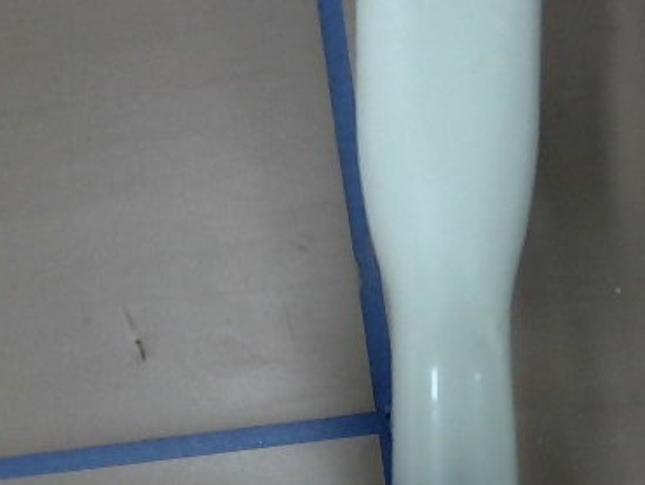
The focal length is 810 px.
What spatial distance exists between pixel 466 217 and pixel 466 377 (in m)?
0.031

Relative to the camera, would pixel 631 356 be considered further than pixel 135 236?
No

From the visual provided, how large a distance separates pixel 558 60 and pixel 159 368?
0.214 m

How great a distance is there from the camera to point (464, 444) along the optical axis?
152 mm

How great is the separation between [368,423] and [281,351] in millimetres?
49

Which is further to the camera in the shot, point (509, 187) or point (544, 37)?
point (544, 37)

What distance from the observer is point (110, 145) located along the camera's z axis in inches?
13.80

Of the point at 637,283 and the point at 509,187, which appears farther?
the point at 637,283

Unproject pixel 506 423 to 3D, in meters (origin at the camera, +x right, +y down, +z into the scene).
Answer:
(0.036, 0.035, 0.155)

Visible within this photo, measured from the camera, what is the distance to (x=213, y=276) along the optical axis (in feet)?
1.152

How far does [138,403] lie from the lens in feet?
1.187

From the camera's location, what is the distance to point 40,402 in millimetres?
368

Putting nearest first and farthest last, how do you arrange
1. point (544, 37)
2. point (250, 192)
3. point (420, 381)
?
point (420, 381)
point (544, 37)
point (250, 192)

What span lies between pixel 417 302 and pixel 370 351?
0.190 m

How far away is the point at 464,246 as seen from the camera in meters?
0.158

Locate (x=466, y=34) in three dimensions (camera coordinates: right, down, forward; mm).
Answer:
(29, -42, 161)

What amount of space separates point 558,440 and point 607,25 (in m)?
0.175

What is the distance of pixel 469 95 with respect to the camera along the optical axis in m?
0.160

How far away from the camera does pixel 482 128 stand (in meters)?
0.160

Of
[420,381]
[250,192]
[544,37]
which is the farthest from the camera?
[250,192]

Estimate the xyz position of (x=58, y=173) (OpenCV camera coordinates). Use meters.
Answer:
(-0.111, -0.029, 0.355)

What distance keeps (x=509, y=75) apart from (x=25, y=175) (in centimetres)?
25.4

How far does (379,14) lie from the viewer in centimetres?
16.6
